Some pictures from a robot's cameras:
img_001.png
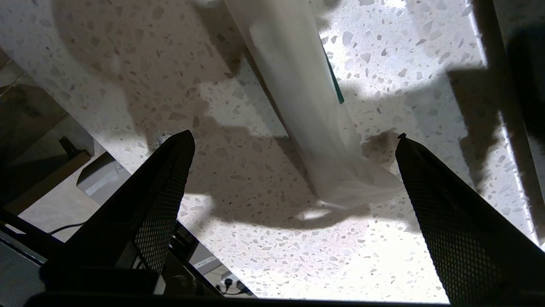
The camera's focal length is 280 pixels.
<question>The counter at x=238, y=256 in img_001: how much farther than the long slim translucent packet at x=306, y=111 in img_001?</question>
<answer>Approximately 0.054 m.</answer>
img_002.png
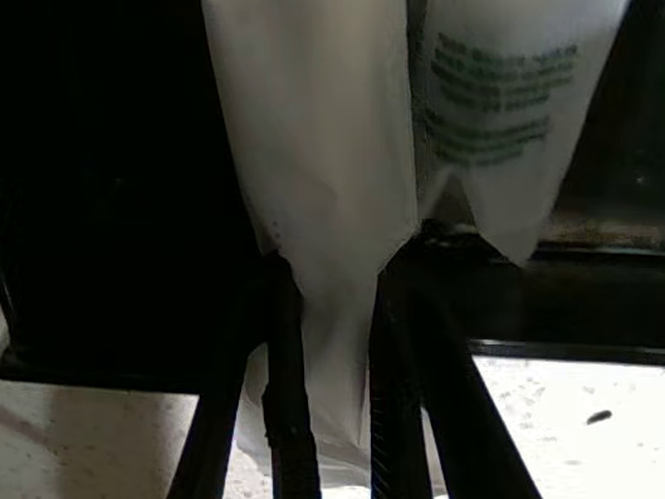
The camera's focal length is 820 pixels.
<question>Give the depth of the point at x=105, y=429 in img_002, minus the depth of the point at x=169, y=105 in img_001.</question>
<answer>0.111 m.</answer>
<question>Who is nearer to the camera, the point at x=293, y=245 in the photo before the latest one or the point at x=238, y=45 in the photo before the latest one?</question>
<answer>The point at x=238, y=45 in the photo before the latest one.</answer>
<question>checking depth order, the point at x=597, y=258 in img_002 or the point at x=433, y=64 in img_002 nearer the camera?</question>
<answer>The point at x=433, y=64 in img_002.</answer>
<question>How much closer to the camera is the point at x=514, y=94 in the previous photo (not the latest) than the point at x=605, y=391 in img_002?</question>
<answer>0.095 m.</answer>
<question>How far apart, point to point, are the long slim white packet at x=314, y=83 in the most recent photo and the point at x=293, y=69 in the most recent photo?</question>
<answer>Approximately 0.003 m.</answer>
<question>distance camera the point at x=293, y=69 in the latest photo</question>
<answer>Approximately 0.116 m.</answer>
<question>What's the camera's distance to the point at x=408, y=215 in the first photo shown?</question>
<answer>Approximately 0.154 m.</answer>
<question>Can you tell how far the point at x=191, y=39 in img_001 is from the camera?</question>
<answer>Approximately 0.114 m.</answer>
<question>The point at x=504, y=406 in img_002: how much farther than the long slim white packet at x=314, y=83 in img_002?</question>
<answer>Approximately 0.106 m.</answer>
